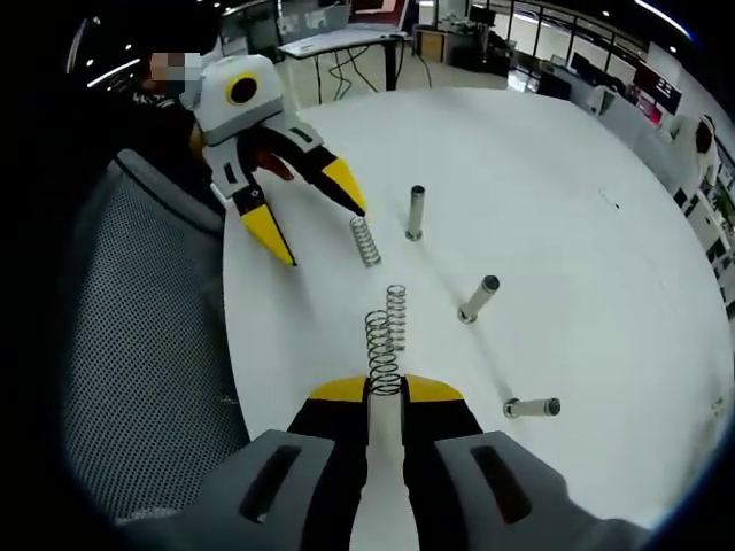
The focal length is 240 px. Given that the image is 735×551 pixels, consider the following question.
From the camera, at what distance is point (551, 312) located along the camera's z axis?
7.27 inches

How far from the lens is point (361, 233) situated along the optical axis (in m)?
0.238

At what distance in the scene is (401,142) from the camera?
332mm

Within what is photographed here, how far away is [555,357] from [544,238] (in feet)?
0.452

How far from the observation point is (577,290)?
192mm

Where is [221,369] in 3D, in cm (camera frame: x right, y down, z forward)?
(-15.0, 9.3, 18.8)

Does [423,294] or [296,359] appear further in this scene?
[423,294]

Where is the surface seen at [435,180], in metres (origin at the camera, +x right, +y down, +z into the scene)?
(0.075, -0.115, 0.281)

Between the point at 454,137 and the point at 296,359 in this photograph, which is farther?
the point at 454,137

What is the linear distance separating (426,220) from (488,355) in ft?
0.481

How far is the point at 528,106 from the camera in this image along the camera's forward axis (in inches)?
18.13

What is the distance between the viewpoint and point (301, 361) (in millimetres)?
181

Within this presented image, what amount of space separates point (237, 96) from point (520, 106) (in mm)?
675

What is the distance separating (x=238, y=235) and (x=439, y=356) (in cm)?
25.2

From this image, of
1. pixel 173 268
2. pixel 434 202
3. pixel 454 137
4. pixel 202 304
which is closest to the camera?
pixel 173 268

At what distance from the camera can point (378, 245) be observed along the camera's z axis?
23.4 centimetres

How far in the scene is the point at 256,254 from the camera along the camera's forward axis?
0.240 metres
